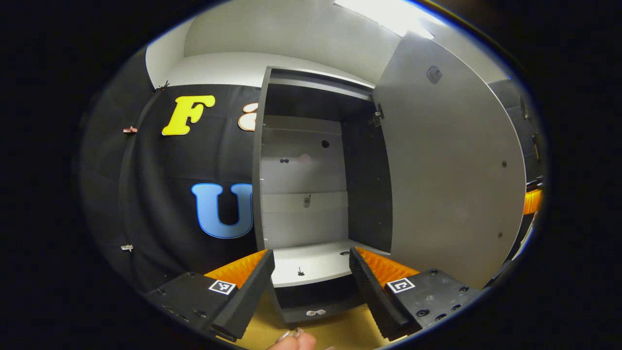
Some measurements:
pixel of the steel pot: No steel pot in this image
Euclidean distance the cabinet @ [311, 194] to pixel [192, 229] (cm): 61
